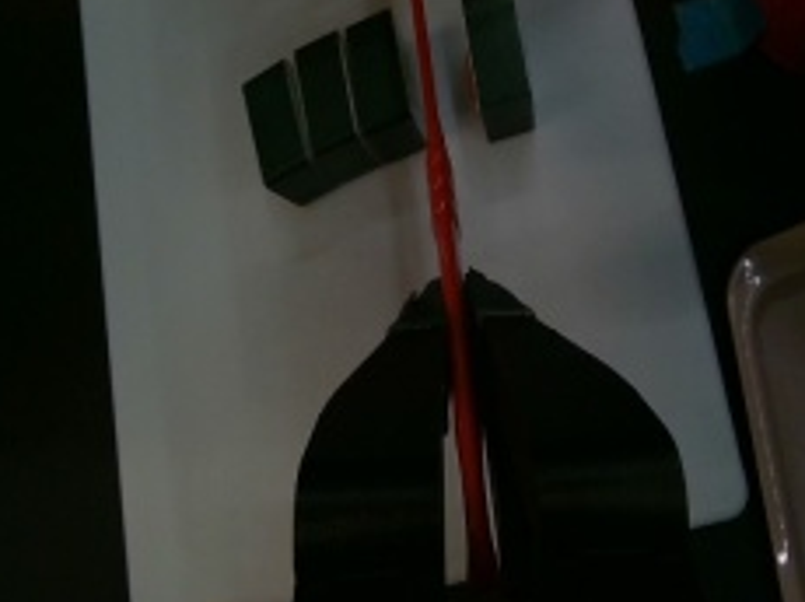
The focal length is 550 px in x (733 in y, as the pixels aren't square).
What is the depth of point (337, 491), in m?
0.071
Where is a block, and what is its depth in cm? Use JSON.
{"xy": [498, 54], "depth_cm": 21.0}
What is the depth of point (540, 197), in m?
0.237
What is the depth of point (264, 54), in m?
0.271
